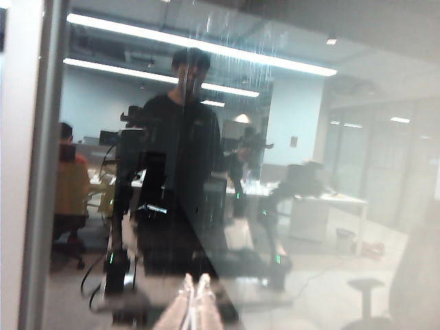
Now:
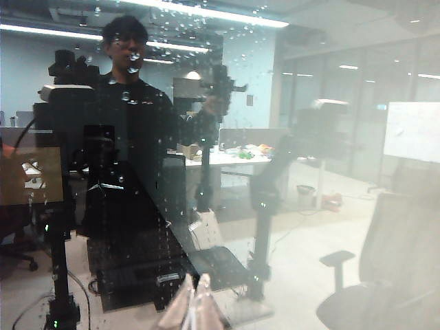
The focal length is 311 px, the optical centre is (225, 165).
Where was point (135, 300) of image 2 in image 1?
[173, 273]
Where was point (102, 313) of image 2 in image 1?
[144, 277]
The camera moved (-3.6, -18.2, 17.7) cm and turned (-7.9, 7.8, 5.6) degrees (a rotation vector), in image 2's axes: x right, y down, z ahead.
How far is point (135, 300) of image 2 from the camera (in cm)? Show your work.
In image 1: (173, 273)
Lens distortion: small
Without the rotation = (173, 273) rotated by (7.9, -7.8, -5.6) degrees = (140, 236)
Parallax in y = 236 - 300 = -64 px
Pixels from centre = 236 - 165 = 71 px
Depth = (focal length * move down - pixels from centre * move ahead) / parallax = (311 * (-18.2) - 71 * 17.7) / (-64) = (-5660.2 - 1256.7) / (-64) = -6916.9 / (-64) = 108.1 cm
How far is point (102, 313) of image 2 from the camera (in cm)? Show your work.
In image 1: (144, 277)
Lens distortion: small
Without the rotation = (144, 277) rotated by (7.9, -7.8, -5.6) degrees = (111, 244)
Parallax in y = 244 - 313 = -69 px
Pixels from centre = 244 - 165 = 79 px
Depth = (focal length * move down - pixels from centre * move ahead) / parallax = (311 * (-18.2) - 79 * 17.7) / (-69) = (-5660.2 - 1398.3) / (-69) = -7058.5 / (-69) = 102.3 cm
